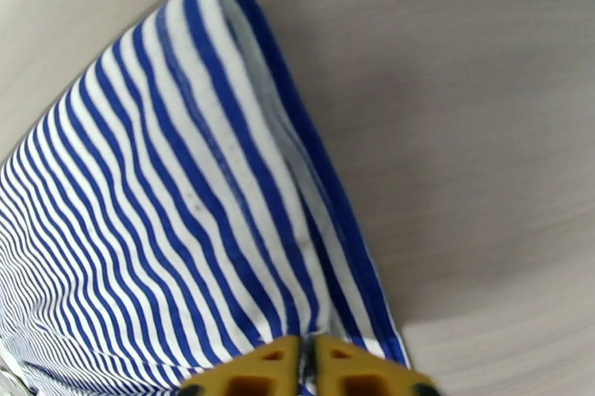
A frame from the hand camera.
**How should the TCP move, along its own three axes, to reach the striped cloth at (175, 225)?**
1.7 inches left, 1.2 inches up and 0.8 inches forward from the fingertips.

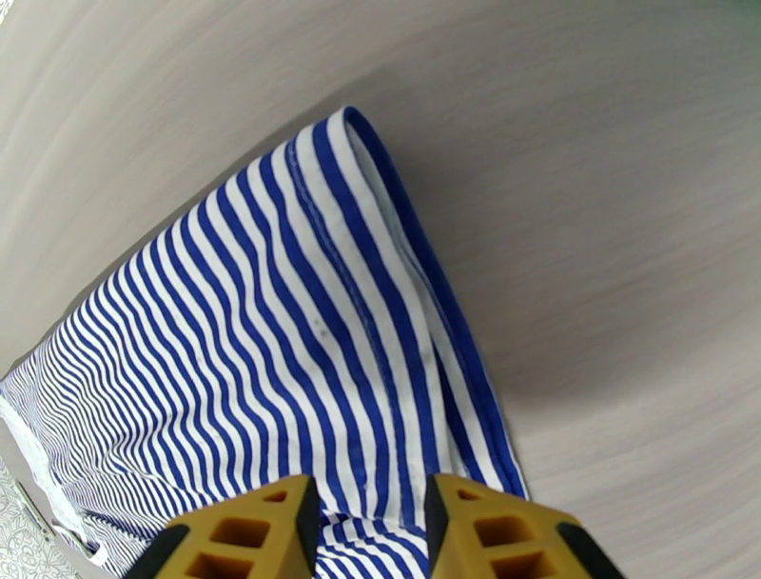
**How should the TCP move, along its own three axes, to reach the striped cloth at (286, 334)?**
1.2 inches left, 0.8 inches up and 1.6 inches forward from the fingertips.

